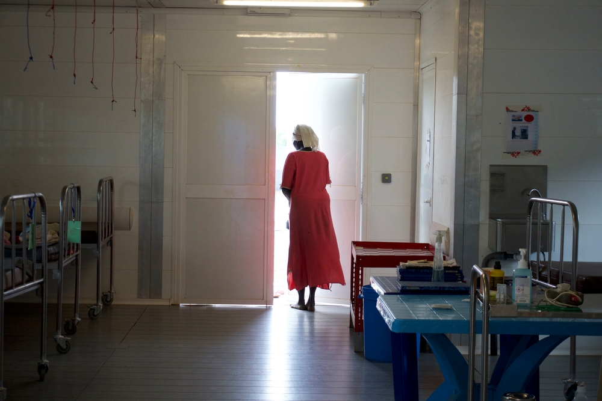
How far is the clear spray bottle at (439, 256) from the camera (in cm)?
631.7
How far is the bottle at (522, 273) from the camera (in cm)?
561.3
